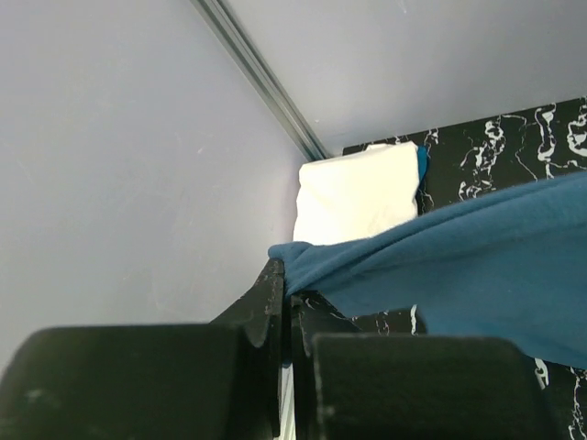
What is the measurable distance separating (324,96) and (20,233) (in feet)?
1.613

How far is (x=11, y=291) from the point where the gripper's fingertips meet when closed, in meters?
0.255

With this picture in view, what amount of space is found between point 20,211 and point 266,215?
346mm

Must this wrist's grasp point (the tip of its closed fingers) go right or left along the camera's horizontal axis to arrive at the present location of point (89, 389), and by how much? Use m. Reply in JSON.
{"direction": "left", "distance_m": 0.016}

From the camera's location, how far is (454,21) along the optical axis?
47.4cm

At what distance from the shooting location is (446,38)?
497 mm

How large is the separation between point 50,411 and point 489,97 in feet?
2.210

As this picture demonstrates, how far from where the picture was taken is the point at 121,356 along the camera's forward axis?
0.032 metres

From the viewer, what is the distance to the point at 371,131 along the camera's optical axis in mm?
683

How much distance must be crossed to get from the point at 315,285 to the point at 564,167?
54.7cm

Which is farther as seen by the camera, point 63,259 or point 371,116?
point 371,116

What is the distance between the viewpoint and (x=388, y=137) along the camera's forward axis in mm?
690

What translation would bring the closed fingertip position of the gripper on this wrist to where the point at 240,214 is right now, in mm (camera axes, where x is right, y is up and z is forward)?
(-78, 33, 378)

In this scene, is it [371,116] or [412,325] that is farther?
[371,116]

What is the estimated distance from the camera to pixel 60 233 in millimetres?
310

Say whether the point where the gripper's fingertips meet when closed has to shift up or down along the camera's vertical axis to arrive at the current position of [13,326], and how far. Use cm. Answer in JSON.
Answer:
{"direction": "down", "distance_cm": 6.1}

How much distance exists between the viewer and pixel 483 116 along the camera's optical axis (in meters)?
0.606

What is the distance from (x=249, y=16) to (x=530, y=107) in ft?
1.529

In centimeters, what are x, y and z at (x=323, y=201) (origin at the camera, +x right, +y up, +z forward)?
(4.9, 3.8, 62.0)

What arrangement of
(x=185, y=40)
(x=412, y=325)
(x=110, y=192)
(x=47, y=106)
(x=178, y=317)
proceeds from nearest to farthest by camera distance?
(x=47, y=106), (x=110, y=192), (x=178, y=317), (x=185, y=40), (x=412, y=325)

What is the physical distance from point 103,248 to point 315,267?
0.941 ft

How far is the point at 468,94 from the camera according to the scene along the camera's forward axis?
1.879 feet

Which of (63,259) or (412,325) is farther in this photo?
(412,325)

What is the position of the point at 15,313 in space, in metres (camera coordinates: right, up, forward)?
(-0.219, -0.070, 0.277)

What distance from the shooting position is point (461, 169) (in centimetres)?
58.0

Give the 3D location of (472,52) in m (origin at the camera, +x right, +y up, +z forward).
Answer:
(0.256, 0.246, 0.509)

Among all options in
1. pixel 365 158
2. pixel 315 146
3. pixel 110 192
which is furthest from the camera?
pixel 315 146
